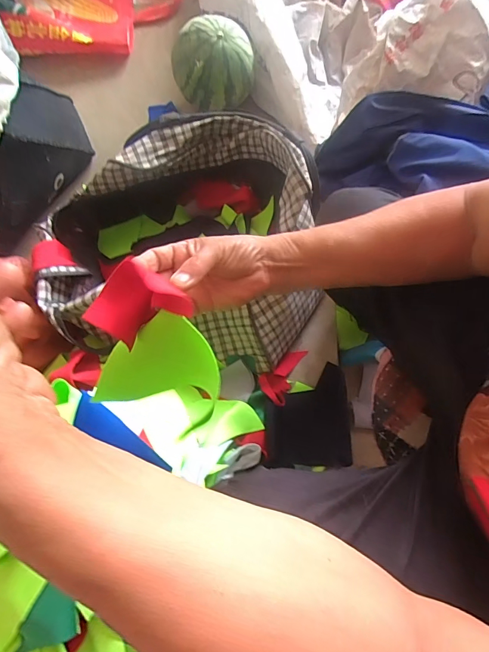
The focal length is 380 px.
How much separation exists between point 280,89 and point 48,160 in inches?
19.51

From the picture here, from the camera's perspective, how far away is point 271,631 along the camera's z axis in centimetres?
13.6

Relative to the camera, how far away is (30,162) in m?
0.625

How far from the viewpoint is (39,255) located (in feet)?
1.928

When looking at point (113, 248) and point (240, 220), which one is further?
point (113, 248)

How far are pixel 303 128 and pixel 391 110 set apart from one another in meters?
0.205

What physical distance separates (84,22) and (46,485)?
4.012ft

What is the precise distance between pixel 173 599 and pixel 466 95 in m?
0.816

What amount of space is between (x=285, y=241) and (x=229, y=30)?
2.057ft

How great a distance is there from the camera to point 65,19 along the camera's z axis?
0.944 m

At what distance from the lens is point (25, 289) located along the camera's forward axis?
62.4 cm

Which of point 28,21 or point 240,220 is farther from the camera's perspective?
point 28,21

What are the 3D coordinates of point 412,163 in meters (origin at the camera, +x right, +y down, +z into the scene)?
(0.276, -0.267, 0.617)

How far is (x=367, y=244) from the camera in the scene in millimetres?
343

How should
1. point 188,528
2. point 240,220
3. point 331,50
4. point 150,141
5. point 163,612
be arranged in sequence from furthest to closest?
1. point 331,50
2. point 240,220
3. point 150,141
4. point 188,528
5. point 163,612

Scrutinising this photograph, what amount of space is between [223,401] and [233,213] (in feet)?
1.134

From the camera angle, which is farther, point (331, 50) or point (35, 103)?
point (331, 50)

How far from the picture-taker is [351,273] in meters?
0.357

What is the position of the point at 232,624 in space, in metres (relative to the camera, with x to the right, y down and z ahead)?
(-0.004, 0.106, 0.133)

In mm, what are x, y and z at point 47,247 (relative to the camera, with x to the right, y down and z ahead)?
(-316, -126, 602)

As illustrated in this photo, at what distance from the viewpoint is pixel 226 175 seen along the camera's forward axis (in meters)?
0.690

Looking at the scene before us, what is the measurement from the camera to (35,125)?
0.617m

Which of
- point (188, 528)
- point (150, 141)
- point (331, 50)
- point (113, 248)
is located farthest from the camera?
point (331, 50)
